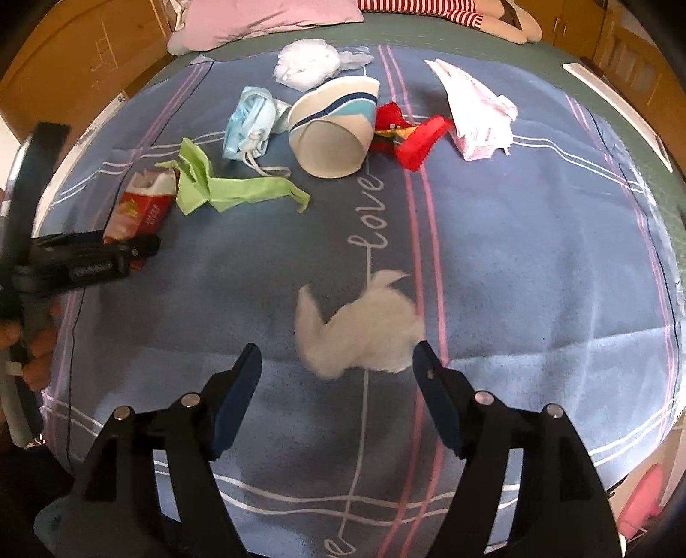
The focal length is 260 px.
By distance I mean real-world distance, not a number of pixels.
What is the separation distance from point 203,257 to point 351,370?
131 mm

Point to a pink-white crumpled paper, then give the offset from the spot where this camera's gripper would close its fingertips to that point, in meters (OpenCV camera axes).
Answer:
[476,112], offset (0.106, -0.167, 0.027)

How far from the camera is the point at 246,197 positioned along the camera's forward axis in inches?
7.23

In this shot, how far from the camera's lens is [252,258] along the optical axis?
0.174m

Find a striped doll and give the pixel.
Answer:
[449, 7]

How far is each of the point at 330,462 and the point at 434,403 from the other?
7.6 cm

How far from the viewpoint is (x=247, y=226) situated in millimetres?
184

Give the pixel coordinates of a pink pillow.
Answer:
(266, 16)

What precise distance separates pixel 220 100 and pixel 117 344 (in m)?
0.326

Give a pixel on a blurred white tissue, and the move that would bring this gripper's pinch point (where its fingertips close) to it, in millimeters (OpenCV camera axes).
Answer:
[365, 326], offset (13, -10, 16)

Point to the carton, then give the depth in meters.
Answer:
(140,206), 0.171 meters

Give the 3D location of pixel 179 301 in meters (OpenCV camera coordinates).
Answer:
(-0.115, 0.016, 0.164)

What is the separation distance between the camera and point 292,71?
0.235m

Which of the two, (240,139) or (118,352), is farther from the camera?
(240,139)

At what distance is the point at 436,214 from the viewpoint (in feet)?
0.578

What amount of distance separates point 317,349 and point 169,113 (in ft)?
1.378

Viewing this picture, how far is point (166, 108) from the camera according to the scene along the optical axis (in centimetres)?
29.8

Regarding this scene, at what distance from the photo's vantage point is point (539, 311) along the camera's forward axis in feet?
0.463

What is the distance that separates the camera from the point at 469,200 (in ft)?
0.589

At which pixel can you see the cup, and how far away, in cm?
(335, 128), 15.8 cm

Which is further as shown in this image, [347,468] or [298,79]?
[298,79]

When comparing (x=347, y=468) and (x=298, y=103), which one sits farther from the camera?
(x=298, y=103)

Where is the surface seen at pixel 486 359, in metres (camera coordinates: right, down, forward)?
(0.086, 0.047, 0.133)
